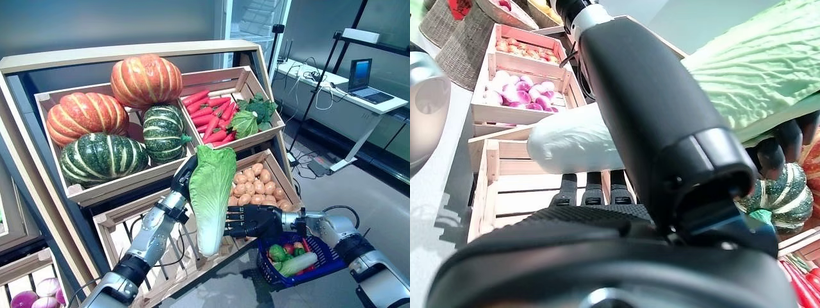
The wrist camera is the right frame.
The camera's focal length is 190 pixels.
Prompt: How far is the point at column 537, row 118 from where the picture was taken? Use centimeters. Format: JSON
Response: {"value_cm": 65.0}

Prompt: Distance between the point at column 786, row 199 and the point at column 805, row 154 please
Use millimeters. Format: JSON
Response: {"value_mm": 114}

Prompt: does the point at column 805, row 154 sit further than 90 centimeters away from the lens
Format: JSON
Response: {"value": false}

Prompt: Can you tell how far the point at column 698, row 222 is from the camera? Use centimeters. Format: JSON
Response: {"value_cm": 5.9}

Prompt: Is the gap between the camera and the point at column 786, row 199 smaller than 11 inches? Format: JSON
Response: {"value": false}

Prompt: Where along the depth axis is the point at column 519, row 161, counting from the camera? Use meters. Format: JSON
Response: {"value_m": 0.560}

